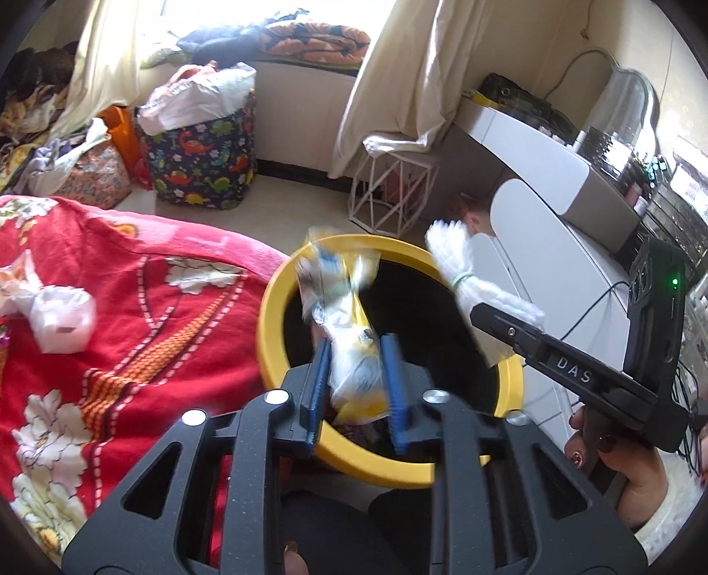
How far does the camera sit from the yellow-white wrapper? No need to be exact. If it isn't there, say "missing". Approximately 12cm.
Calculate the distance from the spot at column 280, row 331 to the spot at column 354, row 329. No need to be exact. Roughly 10cm in a straight line.
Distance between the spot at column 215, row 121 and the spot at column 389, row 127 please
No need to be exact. About 74cm apart.
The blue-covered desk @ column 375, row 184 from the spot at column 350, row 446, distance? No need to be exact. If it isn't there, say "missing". missing
